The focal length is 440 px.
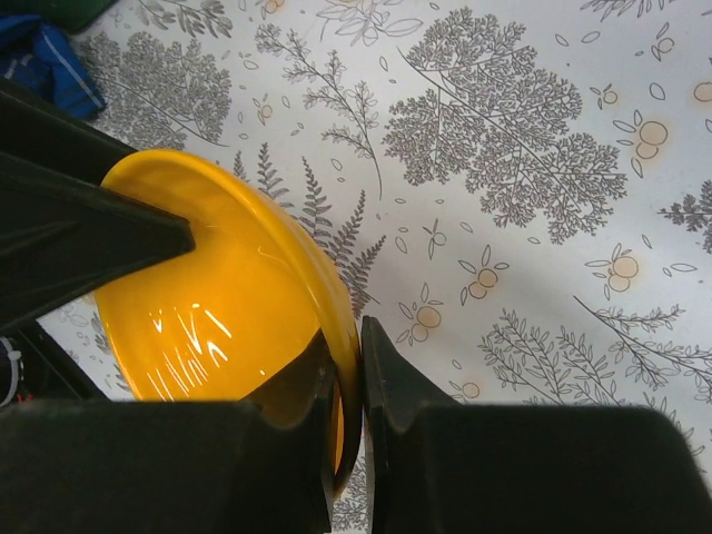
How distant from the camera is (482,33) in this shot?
21.6 centimetres

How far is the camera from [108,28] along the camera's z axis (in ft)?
1.023

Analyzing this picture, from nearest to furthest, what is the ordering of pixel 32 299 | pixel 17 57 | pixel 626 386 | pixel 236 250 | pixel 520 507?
pixel 520 507 < pixel 32 299 < pixel 236 250 < pixel 626 386 < pixel 17 57

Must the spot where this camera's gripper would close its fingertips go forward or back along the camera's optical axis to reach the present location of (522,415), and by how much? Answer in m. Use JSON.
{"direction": "back", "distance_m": 0.116}

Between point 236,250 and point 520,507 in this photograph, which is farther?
point 236,250

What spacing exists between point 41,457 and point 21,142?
0.144m

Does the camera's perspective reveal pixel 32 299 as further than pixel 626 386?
No

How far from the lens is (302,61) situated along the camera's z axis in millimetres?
254

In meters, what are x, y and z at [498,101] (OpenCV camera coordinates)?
(0.070, -0.084, 0.214)

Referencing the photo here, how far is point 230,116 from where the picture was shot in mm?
275

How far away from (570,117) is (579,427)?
20.7cm

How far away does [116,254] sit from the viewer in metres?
0.143

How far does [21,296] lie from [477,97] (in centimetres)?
20.8

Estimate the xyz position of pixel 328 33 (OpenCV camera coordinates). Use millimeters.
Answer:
(-16, -135, 247)

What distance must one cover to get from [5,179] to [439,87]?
0.189 m

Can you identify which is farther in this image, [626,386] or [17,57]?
[17,57]

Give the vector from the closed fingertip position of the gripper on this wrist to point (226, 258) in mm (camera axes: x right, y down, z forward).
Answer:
(-48, -24, 18)

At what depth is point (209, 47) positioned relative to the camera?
0.279m

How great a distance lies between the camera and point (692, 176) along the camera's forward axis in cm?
18.6

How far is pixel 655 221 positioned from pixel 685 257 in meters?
0.019

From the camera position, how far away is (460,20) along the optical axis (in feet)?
0.720

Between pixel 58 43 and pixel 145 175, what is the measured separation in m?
0.235

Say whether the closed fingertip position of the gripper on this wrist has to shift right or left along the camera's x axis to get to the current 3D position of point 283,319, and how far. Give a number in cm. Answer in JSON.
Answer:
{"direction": "left", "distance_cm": 2.6}

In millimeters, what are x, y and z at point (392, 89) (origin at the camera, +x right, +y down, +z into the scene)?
(19, -98, 234)

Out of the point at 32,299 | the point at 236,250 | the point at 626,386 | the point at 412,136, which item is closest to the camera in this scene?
the point at 32,299

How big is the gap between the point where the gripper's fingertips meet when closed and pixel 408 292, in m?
0.091

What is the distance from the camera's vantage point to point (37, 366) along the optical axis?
34.8 centimetres
